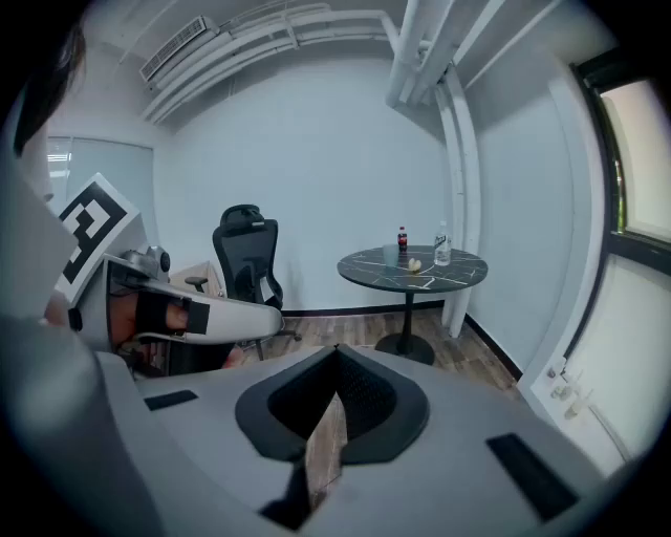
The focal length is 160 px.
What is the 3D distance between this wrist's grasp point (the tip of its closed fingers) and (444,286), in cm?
51.2

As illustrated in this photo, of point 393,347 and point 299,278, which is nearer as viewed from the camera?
point 393,347

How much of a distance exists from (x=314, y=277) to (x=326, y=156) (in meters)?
1.11

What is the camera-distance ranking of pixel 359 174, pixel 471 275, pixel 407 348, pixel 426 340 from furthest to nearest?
pixel 359 174 → pixel 426 340 → pixel 407 348 → pixel 471 275

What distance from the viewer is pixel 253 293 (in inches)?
37.09

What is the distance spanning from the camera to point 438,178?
115.1 centimetres

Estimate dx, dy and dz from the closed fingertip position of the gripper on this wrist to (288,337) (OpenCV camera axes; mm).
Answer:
(-432, 588, 1248)

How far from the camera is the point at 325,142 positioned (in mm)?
1177

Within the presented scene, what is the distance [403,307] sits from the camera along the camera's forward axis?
150.5cm

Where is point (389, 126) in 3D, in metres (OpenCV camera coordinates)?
(0.462, -1.237, 1.078)

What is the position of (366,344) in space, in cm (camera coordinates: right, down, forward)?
(23.7, 61.3, 117.7)

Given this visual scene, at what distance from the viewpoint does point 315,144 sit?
1189 millimetres

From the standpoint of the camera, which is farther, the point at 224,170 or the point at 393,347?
the point at 224,170

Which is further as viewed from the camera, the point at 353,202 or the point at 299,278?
the point at 299,278

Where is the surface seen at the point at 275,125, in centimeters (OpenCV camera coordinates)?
(-58.5, -135.6, 115.3)

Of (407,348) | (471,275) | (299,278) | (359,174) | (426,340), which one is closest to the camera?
(471,275)

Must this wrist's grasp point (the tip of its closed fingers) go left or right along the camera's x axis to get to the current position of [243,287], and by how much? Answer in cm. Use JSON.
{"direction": "left", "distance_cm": 57.6}

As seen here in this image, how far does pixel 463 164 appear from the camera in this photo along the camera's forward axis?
0.77m

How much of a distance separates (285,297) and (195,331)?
5.410 feet

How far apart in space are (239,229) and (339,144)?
3.561 feet

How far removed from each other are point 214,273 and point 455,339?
2.51 meters

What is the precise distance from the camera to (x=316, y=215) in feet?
4.48

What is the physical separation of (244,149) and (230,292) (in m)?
1.41

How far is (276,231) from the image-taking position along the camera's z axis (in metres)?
1.14

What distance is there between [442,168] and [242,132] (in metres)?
1.96

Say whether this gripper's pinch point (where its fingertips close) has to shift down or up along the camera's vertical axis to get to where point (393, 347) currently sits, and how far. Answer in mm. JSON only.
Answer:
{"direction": "down", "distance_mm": 537}

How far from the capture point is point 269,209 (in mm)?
1387
